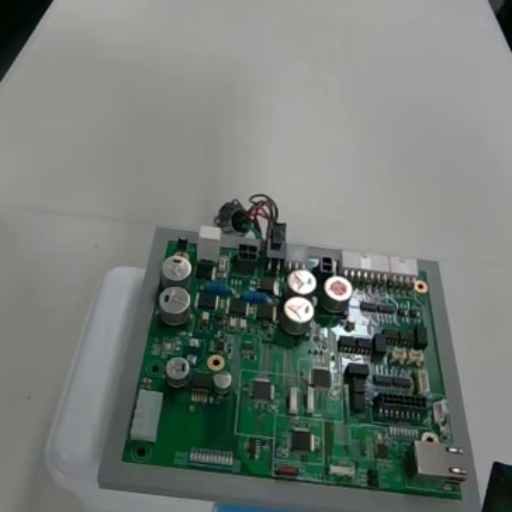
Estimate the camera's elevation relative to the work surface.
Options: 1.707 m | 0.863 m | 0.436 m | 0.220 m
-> 0.436 m
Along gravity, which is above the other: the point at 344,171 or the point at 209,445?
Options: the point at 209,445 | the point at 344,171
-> the point at 209,445
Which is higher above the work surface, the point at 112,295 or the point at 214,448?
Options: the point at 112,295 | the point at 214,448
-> the point at 214,448
